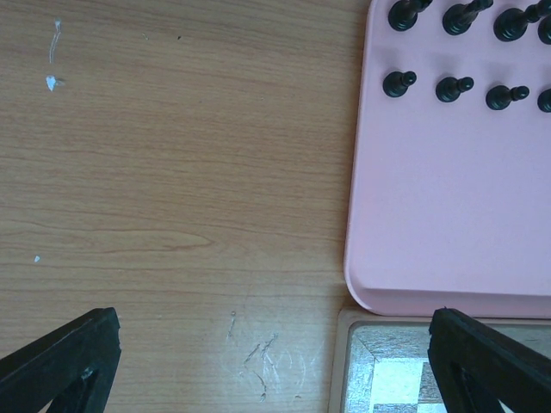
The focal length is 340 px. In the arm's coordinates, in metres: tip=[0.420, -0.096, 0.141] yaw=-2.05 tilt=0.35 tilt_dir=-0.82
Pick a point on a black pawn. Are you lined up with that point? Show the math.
Black pawn: at (500, 96)
Going straight down, the gripper lands at: (251, 240)
Gap right in the picture ≈ 0.161 m
Gap up in the picture ≈ 0.093 m
Picture right, in the arm's axes = (cos(yaw), sin(yaw)) = (cos(-2.05), sin(-2.05)) = (-0.461, -0.887)
Picture up, in the arm's axes = (-sin(yaw), cos(yaw)) = (0.887, -0.461)
Move = gap right × picture right + gap up × picture up = 0.161 × (-0.461, -0.887) + 0.093 × (0.887, -0.461) = (0.008, -0.186) m
New position = tip + move = (0.420, -0.096) + (0.008, -0.186) = (0.428, -0.282) m
Length of the move = √(0.008² + (-0.186)²) = 0.186 m
Lined up (within 0.02 m)? 0.186 ≥ 0.02, so no
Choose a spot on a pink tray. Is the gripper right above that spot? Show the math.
Pink tray: at (450, 217)
Going straight down, the gripper lands at: (251, 240)
Gap right in the picture ≈ 0.136 m
Gap up in the picture ≈ 0.013 m
Picture right, in the arm's axes = (cos(yaw), sin(yaw)) = (cos(-2.05), sin(-2.05)) = (-0.461, -0.887)
Picture up, in the arm's axes = (-sin(yaw), cos(yaw)) = (0.887, -0.461)
Move = gap right × picture right + gap up × picture up = 0.136 × (-0.461, -0.887) + 0.013 × (0.887, -0.461) = (-0.051, -0.127) m
New position = tip + move = (0.420, -0.096) + (-0.051, -0.127) = (0.369, -0.223) m
Length of the move = √((-0.051)² + (-0.127)²) = 0.137 m
Lined up (within 0.02 m)? 0.137 ≥ 0.02, so no
